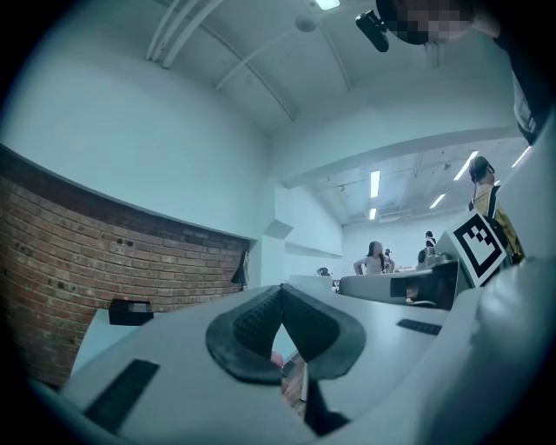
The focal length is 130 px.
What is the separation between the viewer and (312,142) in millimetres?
1407

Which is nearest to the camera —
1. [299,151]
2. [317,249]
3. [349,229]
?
[299,151]

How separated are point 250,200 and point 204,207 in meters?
0.54

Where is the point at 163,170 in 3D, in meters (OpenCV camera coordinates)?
(-0.785, -0.345, 0.697)

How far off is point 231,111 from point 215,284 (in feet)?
6.36

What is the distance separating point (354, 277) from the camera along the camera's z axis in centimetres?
12.9

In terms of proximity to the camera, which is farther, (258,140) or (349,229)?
(349,229)

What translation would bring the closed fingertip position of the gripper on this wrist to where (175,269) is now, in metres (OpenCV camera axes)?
(-0.756, 0.303, 0.673)

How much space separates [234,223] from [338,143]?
1341 mm

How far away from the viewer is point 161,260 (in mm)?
711

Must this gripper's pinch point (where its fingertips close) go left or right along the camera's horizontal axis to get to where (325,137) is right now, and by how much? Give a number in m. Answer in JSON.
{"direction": "right", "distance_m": 0.530}

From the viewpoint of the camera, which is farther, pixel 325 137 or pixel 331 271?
pixel 331 271

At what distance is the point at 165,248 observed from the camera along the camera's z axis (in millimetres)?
753

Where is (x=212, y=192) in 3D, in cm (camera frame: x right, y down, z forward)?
(-55.2, -23.9, 101.6)

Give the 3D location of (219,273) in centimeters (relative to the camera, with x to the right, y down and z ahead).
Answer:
(-53.1, 47.0, 107.5)

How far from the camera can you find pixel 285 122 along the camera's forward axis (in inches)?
67.45

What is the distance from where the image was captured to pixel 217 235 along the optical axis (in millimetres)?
1137

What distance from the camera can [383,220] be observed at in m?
4.37

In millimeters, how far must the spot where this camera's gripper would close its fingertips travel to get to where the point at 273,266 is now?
1362

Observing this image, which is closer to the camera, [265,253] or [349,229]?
[265,253]

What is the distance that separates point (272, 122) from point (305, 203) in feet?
5.14

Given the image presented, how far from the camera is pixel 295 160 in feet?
4.91

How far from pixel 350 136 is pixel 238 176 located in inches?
49.47

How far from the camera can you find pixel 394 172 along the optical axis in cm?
244.7

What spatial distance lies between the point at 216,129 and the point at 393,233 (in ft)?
19.92

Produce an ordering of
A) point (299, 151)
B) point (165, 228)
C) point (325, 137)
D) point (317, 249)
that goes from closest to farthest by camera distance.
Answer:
1. point (165, 228)
2. point (325, 137)
3. point (299, 151)
4. point (317, 249)

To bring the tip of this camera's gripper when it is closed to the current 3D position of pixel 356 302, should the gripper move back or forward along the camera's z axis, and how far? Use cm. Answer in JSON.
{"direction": "back", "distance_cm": 4.5}
